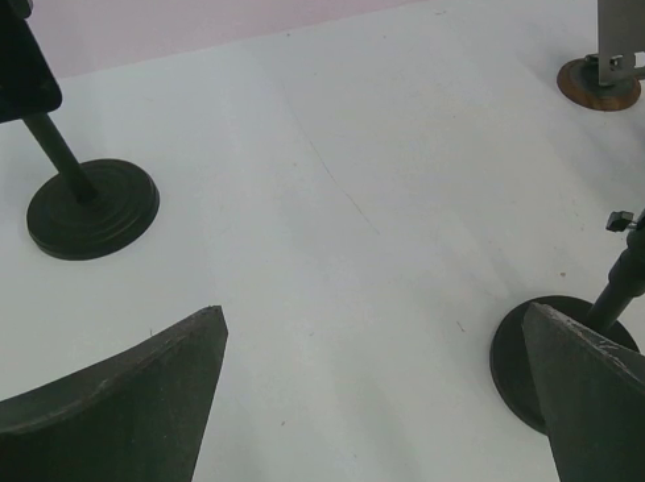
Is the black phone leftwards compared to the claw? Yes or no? Yes
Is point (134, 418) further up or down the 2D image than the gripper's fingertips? Down
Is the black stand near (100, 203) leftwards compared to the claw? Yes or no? Yes
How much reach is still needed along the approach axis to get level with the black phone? 22.3 cm
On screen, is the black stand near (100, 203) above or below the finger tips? Above
